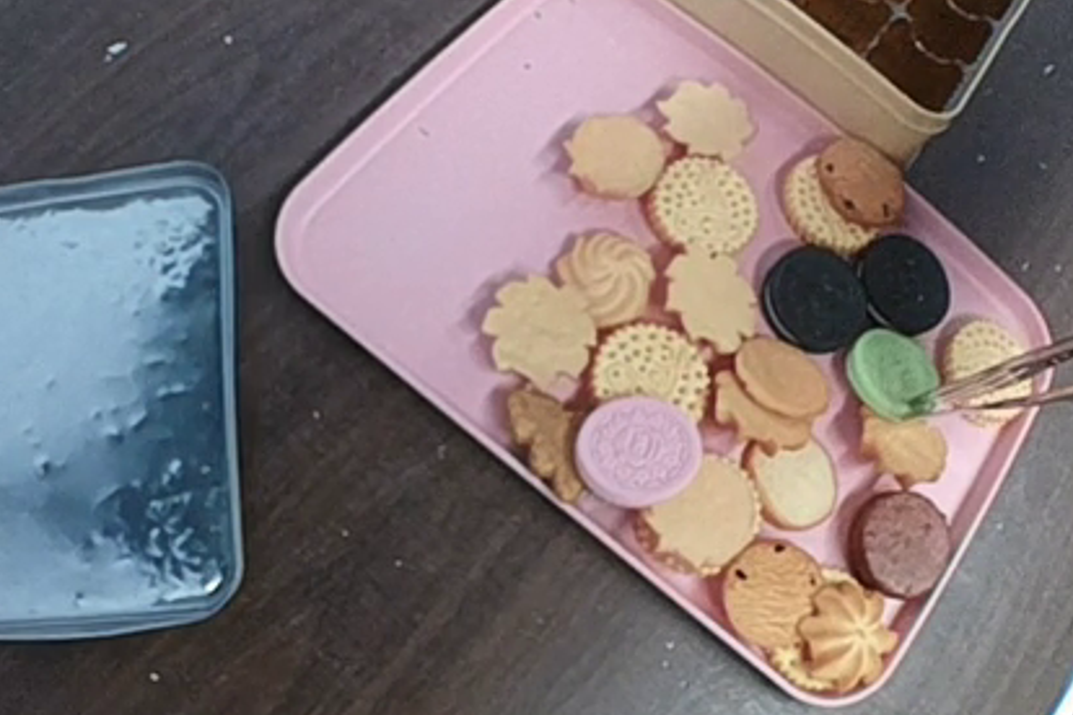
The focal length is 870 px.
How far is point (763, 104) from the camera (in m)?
0.372
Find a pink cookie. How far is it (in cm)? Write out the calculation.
Position in the image: (638, 452)
Edge pixels: (576, 452), (701, 452)
Size in the image = 701 - 576 = 125 px
Physical size: about 4.4 cm
Distance = focal length * physical size / size in the image = 870 * 4.4 / 125 = 30.6 cm
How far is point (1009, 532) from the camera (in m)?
0.344
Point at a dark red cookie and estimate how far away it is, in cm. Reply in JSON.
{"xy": [898, 532], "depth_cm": 31.9}
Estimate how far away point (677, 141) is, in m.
0.356
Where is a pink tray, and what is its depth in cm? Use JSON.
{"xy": [449, 200], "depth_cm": 35.1}
